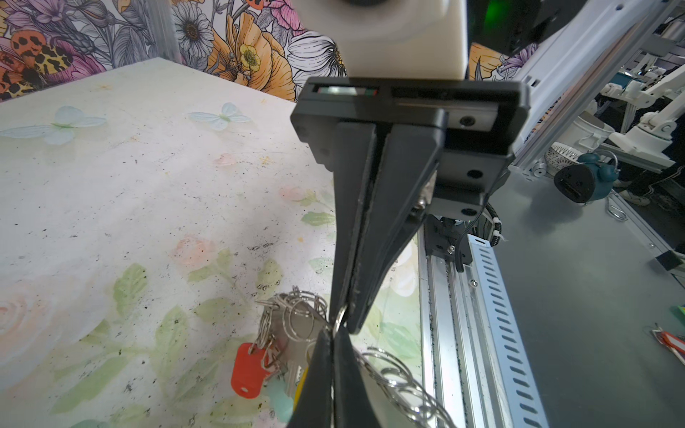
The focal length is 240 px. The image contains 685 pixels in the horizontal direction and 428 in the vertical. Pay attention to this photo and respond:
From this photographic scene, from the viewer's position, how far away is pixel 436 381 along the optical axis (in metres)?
0.25

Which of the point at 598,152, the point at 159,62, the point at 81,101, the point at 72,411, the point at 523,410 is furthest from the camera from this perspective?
the point at 159,62

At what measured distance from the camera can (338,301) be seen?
0.303ft

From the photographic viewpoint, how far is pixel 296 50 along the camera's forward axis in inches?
24.59

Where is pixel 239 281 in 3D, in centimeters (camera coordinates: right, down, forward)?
(-10.7, 8.1, 27.3)

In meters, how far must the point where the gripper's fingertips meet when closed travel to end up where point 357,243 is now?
0.04

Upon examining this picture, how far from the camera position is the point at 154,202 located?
1.062ft

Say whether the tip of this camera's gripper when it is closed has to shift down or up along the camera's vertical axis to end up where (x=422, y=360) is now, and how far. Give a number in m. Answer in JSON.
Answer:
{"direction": "down", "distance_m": 0.106}

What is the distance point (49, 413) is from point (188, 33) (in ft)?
2.58

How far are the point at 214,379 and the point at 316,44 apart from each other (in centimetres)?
65.7

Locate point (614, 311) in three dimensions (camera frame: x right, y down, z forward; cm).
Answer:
(42.5, 14.9, 36.5)

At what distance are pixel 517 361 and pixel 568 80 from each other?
12.63 inches

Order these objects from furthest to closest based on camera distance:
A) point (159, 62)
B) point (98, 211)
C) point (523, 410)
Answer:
1. point (159, 62)
2. point (98, 211)
3. point (523, 410)

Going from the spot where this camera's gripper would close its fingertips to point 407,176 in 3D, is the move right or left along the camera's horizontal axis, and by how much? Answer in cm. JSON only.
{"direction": "right", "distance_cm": 2.9}

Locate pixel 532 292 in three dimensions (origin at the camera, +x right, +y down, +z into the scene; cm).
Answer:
(29.4, 12.0, 35.6)

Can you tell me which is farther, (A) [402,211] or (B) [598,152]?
(B) [598,152]

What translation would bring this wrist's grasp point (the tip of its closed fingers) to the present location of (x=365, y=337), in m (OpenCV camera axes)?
(0.035, 0.084, 0.168)

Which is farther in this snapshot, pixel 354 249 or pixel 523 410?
pixel 523 410

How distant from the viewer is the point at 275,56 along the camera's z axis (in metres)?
0.65

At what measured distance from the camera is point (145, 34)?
0.63 m

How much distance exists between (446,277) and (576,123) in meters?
0.67

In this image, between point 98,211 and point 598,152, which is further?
point 598,152

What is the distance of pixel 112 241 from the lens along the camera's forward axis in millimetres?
275

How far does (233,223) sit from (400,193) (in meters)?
0.29

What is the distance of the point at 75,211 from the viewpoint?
0.29 meters

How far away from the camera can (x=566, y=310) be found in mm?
347

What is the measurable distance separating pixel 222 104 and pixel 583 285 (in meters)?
0.75
